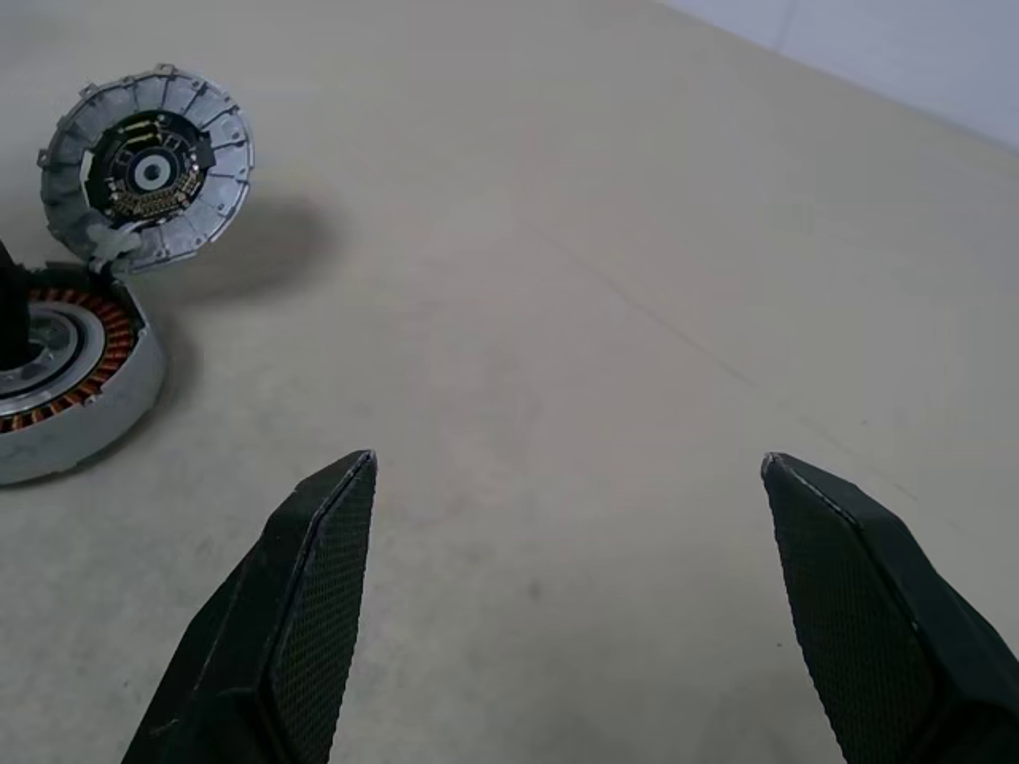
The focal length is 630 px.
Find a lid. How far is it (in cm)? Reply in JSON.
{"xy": [147, 166], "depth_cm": 21.4}
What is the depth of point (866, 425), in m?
0.229
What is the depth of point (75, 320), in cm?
19.9
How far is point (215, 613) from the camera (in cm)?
6.8
